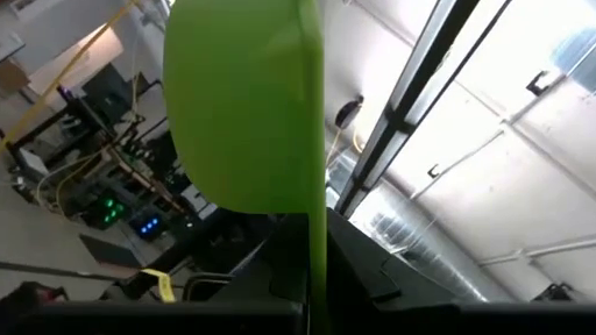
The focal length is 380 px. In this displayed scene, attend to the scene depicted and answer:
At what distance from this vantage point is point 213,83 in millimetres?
79

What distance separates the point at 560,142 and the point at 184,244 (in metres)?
2.543

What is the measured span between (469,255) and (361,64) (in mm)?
2411

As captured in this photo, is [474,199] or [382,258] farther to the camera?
[474,199]

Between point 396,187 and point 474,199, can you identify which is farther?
point 396,187

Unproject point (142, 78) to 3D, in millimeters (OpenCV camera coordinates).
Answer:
(-2219, -1269, 5207)

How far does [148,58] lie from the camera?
17.647 feet

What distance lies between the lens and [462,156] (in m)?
3.305

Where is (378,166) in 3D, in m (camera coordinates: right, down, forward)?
(0.569, -0.004, 2.734)

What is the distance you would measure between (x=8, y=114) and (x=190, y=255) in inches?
199.87

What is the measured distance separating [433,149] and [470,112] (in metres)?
0.698

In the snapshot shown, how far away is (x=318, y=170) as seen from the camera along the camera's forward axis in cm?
7.9

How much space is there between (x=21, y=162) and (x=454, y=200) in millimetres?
4351

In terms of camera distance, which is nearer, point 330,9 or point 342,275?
point 342,275

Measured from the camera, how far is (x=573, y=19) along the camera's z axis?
160.2 cm

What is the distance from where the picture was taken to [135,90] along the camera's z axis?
4523 millimetres

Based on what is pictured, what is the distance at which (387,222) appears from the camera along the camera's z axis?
431.7cm

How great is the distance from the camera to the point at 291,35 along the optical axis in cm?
7.3

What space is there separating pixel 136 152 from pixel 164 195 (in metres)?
0.827

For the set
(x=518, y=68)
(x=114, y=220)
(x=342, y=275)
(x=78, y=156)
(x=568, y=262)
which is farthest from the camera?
(x=114, y=220)

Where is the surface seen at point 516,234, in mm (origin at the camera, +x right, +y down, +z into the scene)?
(1963, 605, 3531)

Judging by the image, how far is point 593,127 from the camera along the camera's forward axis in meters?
2.290

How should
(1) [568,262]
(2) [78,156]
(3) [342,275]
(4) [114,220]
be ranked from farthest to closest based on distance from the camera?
1. (4) [114,220]
2. (2) [78,156]
3. (1) [568,262]
4. (3) [342,275]
